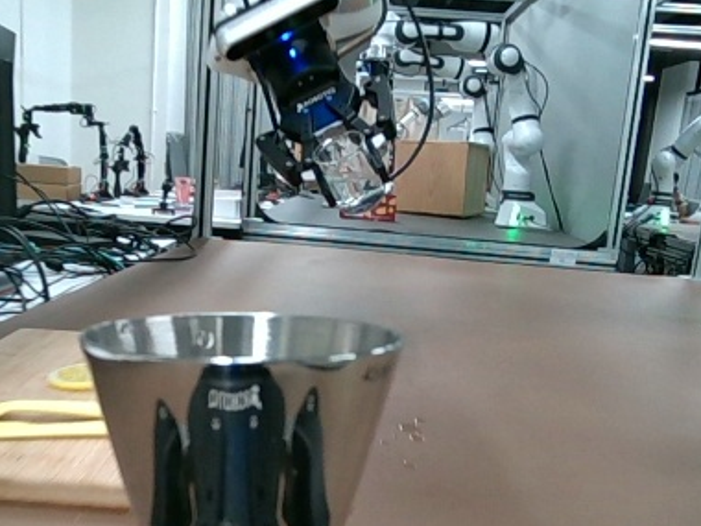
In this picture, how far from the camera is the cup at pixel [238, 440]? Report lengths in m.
0.099
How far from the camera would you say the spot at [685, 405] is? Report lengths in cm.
69.2
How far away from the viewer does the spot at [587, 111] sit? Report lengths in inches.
106.5
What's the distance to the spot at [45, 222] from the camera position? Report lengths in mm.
1298
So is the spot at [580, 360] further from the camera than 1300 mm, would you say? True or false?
False
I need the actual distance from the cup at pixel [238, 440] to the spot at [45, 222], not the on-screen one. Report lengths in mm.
1324
